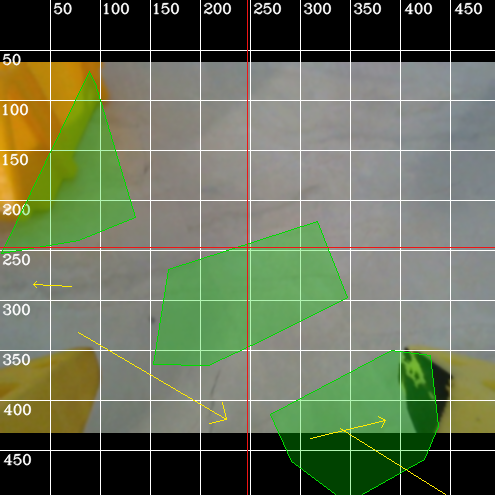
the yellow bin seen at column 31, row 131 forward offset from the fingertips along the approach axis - 11.8 centimetres
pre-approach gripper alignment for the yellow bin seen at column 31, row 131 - left 12.5 centimetres and up 5.6 centimetres
